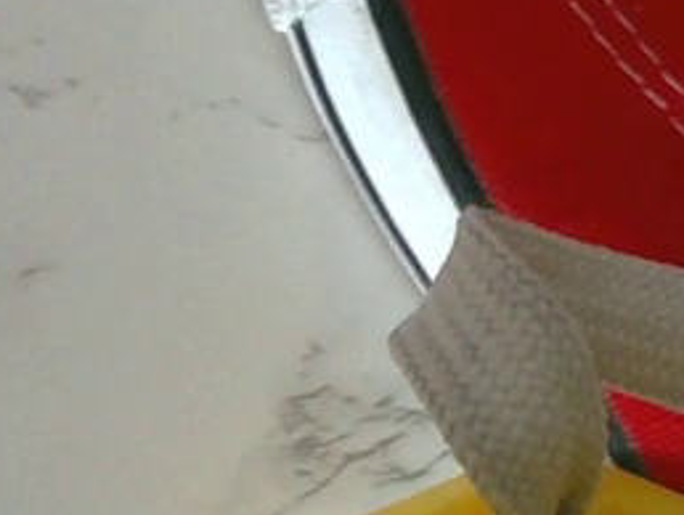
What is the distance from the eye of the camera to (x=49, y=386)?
11.9cm

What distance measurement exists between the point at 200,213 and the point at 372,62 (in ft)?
0.101

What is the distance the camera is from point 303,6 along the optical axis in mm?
108

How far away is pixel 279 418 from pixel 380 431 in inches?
0.48

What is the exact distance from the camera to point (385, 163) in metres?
0.110

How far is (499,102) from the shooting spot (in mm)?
101

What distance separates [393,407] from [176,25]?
0.051 metres

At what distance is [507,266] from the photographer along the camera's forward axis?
0.246ft

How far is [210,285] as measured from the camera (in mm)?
123

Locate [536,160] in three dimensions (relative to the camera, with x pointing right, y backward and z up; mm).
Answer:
(19, -102, 10)

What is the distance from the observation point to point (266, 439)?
0.406 feet

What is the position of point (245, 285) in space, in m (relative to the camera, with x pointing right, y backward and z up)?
(-0.011, -0.124, -0.003)

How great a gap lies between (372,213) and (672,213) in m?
0.039

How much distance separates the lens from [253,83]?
125 mm

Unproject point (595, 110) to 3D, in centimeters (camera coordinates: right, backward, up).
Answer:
(2.5, -10.2, 1.5)

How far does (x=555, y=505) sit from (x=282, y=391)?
0.057 m

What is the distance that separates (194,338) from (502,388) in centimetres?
6.0

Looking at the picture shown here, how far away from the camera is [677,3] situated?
100 mm
